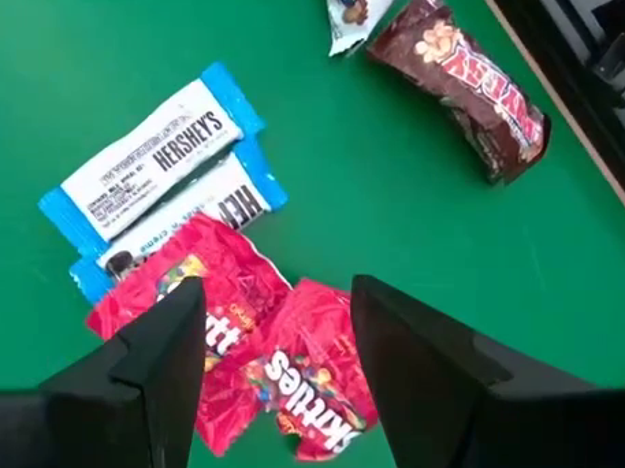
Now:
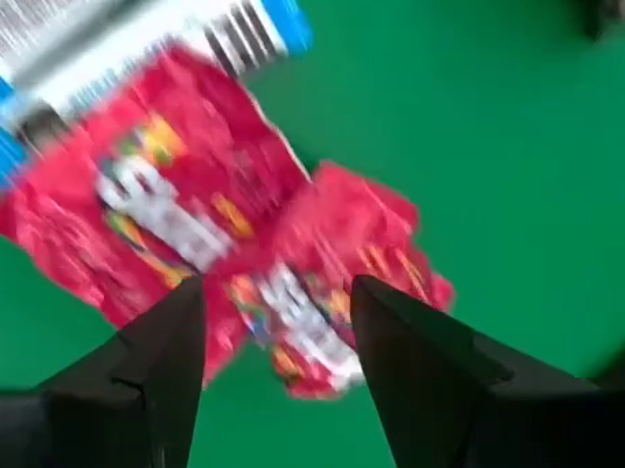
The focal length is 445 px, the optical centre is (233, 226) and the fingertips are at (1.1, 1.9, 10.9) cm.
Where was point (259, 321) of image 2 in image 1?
[266, 391]
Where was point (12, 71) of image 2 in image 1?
[109, 234]
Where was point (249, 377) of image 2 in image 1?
[260, 447]
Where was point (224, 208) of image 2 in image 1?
[236, 311]
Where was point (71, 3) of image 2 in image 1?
[143, 194]
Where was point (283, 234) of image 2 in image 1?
[277, 327]
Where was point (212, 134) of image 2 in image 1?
[226, 265]
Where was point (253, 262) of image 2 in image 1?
[257, 347]
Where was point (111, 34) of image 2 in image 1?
[164, 209]
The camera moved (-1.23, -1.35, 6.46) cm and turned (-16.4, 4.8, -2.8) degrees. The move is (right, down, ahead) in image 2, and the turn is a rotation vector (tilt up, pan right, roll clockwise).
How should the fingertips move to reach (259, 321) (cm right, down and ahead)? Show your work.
Match in image 1: (266, 391)
Lens distortion: small
Without the rotation = (266, 391) rotated by (16.4, -4.8, 2.8) degrees = (223, 257)
Parallax in y = 257 − 321 = -64 px
Pixels from centre = 257 − 226 = 31 px
Depth = (focal length × move down − pixels from centre × move ahead) ÷ parallax = (445 × (-1.35) − 31 × 6.46) ÷ (-64) = (-600.75 − 200.26) ÷ (-64) = -801.01 ÷ (-64) = 12.5 cm
Right of the camera = (x − centre x) × depth ÷ focal length = (259 − 233) × 12.5 ÷ 445 = 0.7 cm
Down from the camera = (y − centre y) × depth ÷ focal length = (321 − 226) × 12.5 ÷ 445 = 2.7 cm
From the fingertips = (right, down, depth) − fingertips = (0.7, 2.7, 12.5) − (1.1, 1.9, 10.9) = (-0.4, 0.8, 1.6) cm
Between the fingers? maybe
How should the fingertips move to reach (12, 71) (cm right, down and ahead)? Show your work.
Match in image 1: (109, 234)
Lens distortion: small
Without the rotation = (109, 234) rotated by (16.4, -4.8, 2.8) degrees = (65, 94)
Parallax in x = 65 − 12 = 53 px
Pixels from centre = 65 − 233 = -168 px
Depth = (focal length × move right − pixels from centre × move ahead) ÷ parallax = (445 × (-1.23) − (-168) × 6.46) ÷ 53 = (-547.35 − (-1085.28)) ÷ 53 = 537.93 ÷ 53 = 10.1 cm
Right of the camera = (x − centre x) × depth ÷ focal length = (12 − 233) × 10.1 ÷ 445 = -5.0 cm
Down from the camera = (y − centre y) × depth ÷ focal length = (71 − 226) × 10.1 ÷ 445 = -3.5 cm
From the fingertips = (right, down, depth) − fingertips = (-5.0, -3.5, 10.1) − (1.1, 1.9, 10.9) = (-6.1, -5.4, -0.8) cm
Between the fingers? no
